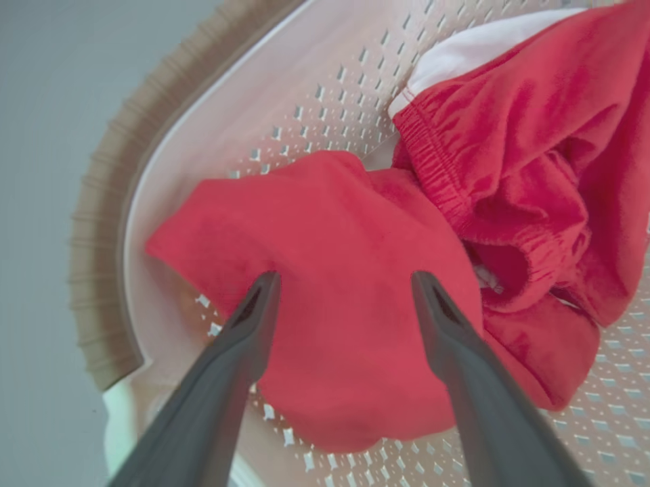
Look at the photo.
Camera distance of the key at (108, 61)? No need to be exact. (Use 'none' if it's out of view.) none
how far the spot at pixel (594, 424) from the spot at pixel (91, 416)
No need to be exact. 269 millimetres
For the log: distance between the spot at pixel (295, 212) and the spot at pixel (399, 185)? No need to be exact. 55 millimetres
